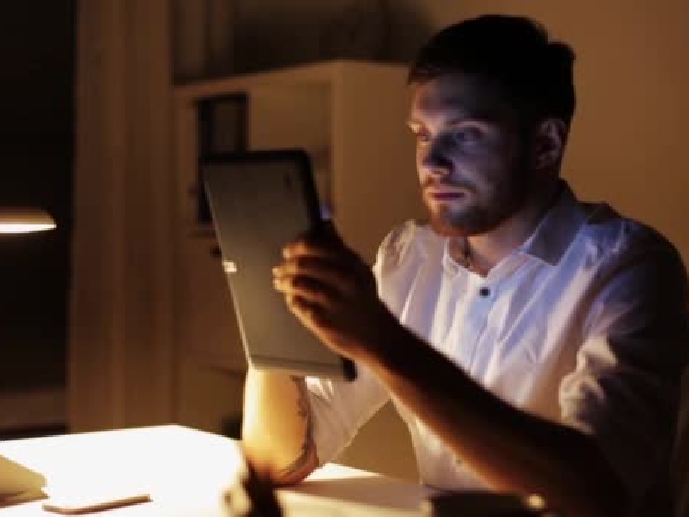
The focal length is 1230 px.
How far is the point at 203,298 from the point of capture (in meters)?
3.48

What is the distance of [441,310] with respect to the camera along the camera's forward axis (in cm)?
188

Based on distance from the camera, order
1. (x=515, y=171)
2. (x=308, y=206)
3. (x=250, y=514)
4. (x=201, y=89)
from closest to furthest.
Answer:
(x=250, y=514) → (x=308, y=206) → (x=515, y=171) → (x=201, y=89)

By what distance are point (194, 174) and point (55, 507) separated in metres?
2.06

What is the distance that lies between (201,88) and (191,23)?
31 centimetres

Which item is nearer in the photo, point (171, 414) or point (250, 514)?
point (250, 514)

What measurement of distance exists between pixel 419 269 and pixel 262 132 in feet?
4.74

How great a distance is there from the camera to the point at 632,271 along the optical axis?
1.60 m

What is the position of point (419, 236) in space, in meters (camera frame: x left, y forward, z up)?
(-0.12, 1.99, 0.04)

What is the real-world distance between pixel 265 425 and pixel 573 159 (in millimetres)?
1319

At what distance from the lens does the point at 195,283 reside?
352 centimetres

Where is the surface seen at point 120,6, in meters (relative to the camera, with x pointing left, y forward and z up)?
(0.64, 3.53, 0.72)

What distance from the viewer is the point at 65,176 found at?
145 inches

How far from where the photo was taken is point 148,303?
11.8 feet

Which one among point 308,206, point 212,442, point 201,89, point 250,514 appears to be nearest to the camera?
point 250,514

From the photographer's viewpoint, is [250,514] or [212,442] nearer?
[250,514]

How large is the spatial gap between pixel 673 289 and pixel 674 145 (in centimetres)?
114

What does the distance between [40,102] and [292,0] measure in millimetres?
807

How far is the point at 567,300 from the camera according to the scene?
169cm

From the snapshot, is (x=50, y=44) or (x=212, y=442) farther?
(x=50, y=44)

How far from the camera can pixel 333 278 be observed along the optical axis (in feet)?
4.36

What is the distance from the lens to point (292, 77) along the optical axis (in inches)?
125

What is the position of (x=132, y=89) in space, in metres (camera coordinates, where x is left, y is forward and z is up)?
(0.62, 3.58, 0.49)
